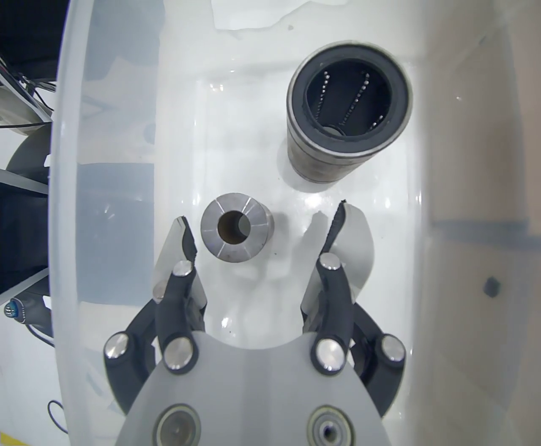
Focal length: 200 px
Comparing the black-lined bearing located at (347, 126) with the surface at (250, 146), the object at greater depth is the surface at (250, 146).
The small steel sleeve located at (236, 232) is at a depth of 12 cm.
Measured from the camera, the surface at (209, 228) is 11 cm away.
